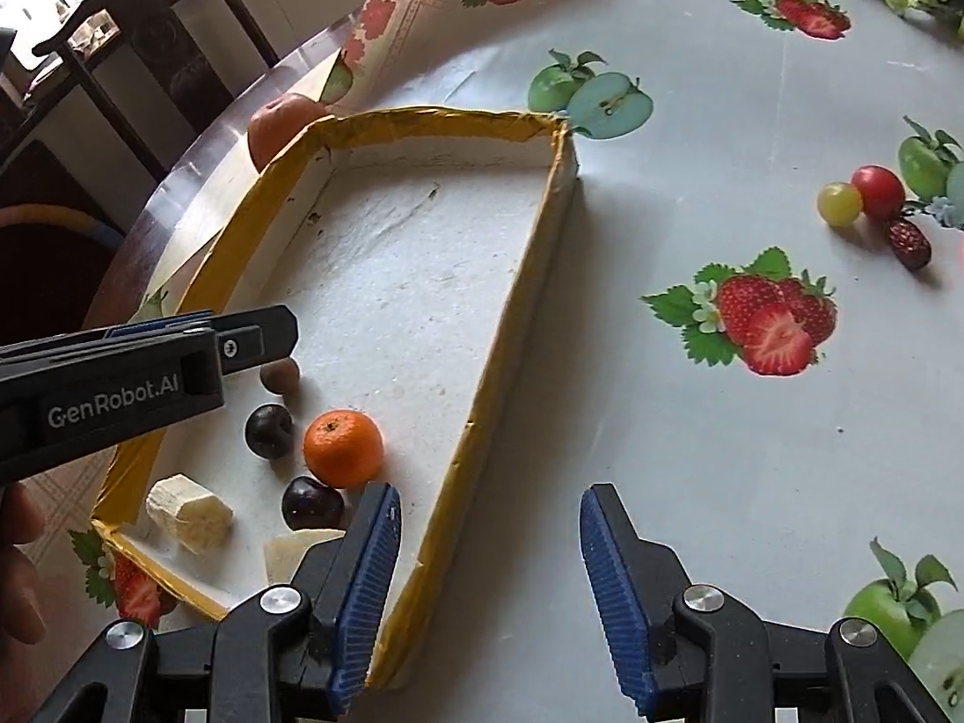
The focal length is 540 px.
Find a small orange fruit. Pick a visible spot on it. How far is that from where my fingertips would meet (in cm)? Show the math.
Where the fingertips would meet: pixel (490, 506), depth ≈ 12.9 cm
Small orange fruit: pixel (341, 449), depth ≈ 21.6 cm
Forward = object depth - fingertip depth = 21.6 - 12.9 = 8.7 cm
Right of the fingertips ≈ -6.1 cm
Down from the fingertips ≈ 0.1 cm
Distance = √(forward² + right² + down²) = √(8.7² + (-6.1)² + 0.1²) = 10.6 cm
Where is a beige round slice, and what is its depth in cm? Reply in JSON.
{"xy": [186, 507], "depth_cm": 22.1}
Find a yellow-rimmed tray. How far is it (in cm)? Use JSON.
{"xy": [405, 234], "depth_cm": 31.4}
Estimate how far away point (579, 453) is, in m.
0.222
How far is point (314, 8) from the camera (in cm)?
108.8
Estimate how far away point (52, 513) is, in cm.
24.2
